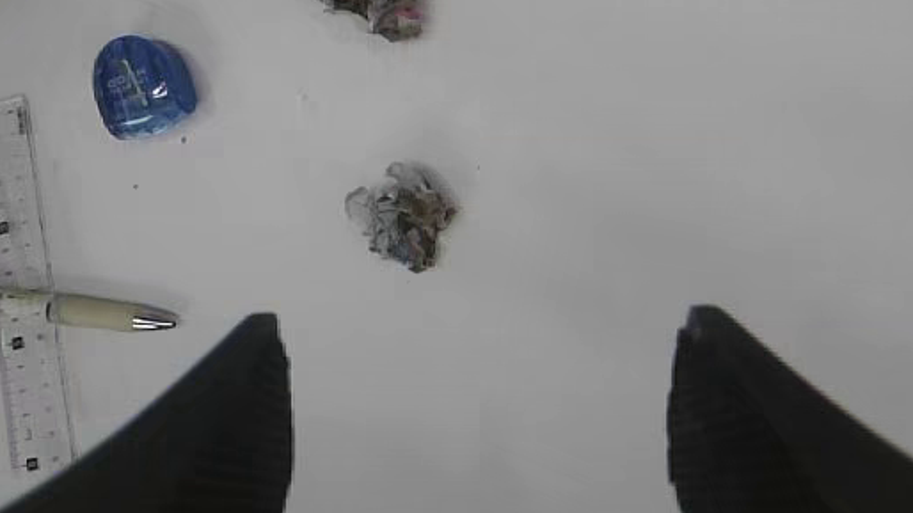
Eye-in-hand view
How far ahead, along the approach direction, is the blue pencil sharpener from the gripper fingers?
244 mm
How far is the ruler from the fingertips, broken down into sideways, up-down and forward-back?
187 mm to the left, 166 mm down, 212 mm forward
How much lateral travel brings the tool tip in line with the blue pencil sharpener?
132 mm to the left
